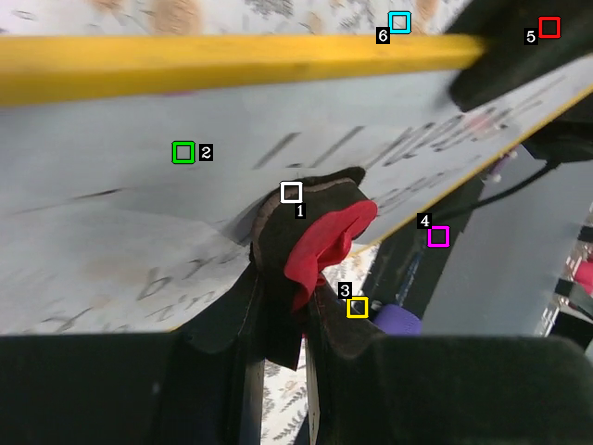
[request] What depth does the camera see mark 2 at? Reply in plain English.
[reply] Close to 6.4 centimeters.
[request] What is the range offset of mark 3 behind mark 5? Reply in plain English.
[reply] About 28.8 centimeters further away.
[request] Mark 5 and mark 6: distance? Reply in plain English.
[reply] ~26.5 centimeters
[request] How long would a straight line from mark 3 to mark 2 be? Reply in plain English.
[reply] 32.0 centimeters or so.
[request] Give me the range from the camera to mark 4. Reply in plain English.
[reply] I'd estimate 40.5 centimeters.
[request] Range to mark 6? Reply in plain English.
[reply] It's 29.8 centimeters away.
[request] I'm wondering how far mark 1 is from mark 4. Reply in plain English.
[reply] Just about 34.6 centimeters.
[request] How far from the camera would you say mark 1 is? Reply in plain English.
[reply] The camera is 10.2 centimeters from mark 1.
